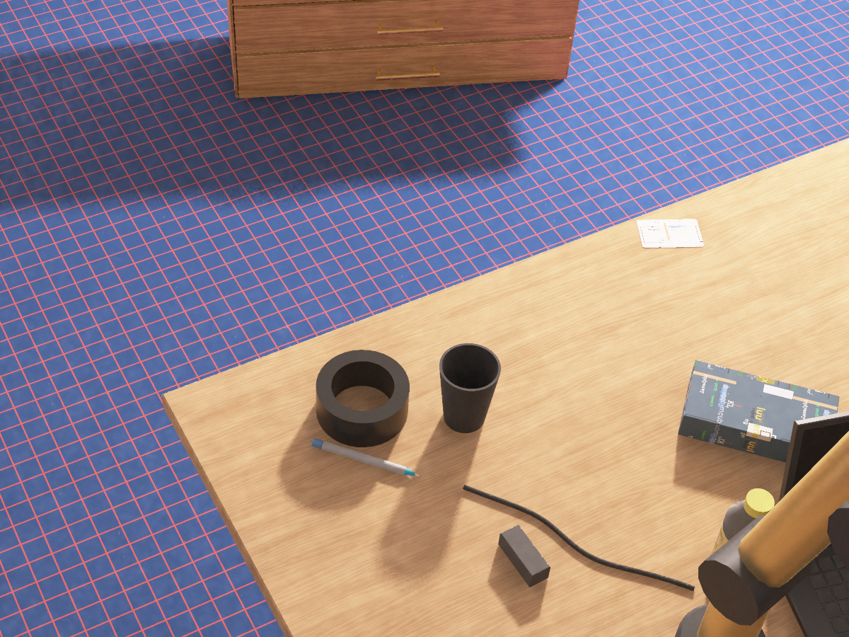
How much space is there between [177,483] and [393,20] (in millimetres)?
1202

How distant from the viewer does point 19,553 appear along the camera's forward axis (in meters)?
2.463

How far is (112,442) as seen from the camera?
2628 millimetres

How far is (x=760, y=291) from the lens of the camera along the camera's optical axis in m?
1.905

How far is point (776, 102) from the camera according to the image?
3.378 meters

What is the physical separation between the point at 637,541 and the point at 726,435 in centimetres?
18.4

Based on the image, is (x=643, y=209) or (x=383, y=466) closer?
(x=383, y=466)

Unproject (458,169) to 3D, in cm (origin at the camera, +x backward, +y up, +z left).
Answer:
(-316.7, 33.3, -7.5)

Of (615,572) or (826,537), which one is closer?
(826,537)

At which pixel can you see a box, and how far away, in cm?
(748, 410), 171.9 cm

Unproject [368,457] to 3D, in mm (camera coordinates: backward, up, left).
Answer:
(-1679, -165, 66)

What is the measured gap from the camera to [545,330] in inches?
72.40

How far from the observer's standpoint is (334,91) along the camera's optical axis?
3.306 m

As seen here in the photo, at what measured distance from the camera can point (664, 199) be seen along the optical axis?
3.136 metres

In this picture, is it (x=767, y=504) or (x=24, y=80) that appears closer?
(x=767, y=504)

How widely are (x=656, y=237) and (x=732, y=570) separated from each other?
700 millimetres

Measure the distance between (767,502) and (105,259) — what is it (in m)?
1.783

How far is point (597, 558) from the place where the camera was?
1.609m
